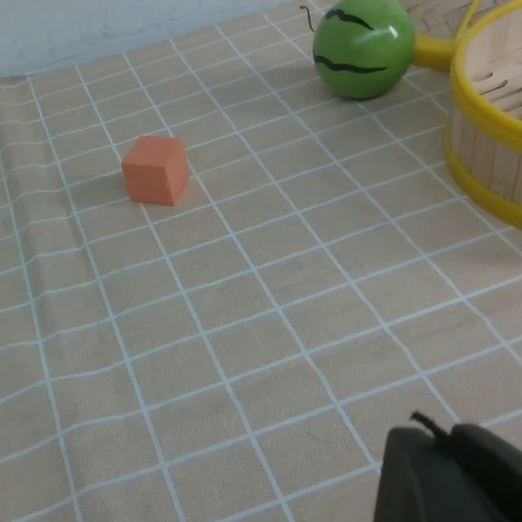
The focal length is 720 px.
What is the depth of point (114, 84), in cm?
67.8
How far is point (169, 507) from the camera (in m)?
0.352
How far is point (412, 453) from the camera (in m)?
0.104
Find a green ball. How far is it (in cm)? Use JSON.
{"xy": [364, 41], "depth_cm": 53.2}
